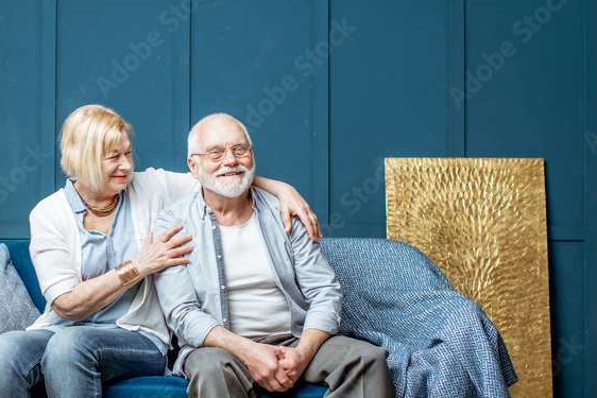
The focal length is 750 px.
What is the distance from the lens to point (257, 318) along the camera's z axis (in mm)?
2283

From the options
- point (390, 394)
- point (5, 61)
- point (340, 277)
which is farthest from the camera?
point (5, 61)

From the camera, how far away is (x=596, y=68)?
12.7 ft

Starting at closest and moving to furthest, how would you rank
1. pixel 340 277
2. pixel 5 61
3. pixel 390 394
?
pixel 390 394
pixel 340 277
pixel 5 61

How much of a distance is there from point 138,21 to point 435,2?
1.43 meters

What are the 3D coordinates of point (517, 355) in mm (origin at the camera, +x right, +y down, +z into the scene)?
(1028, 740, 3635)

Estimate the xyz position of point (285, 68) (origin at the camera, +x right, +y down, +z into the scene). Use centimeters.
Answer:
(-7, -62, 365)

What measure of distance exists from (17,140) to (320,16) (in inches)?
61.4

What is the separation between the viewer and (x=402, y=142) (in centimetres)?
371

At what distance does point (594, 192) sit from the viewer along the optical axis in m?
3.82

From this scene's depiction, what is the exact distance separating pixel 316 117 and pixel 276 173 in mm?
328

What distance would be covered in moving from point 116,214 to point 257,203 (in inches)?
18.1

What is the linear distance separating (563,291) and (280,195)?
190cm

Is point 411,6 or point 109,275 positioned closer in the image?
point 109,275

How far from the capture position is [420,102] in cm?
373

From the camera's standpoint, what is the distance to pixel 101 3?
3579mm

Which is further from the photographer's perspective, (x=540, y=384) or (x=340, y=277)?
(x=540, y=384)

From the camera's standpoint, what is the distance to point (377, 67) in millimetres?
3724

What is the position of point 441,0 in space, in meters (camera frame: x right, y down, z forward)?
(0.68, -0.95, 3.79)

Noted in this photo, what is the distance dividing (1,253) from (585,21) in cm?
294

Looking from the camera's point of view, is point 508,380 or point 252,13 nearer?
point 508,380

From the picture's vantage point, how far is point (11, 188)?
3460mm

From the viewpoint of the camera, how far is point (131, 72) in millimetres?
3562
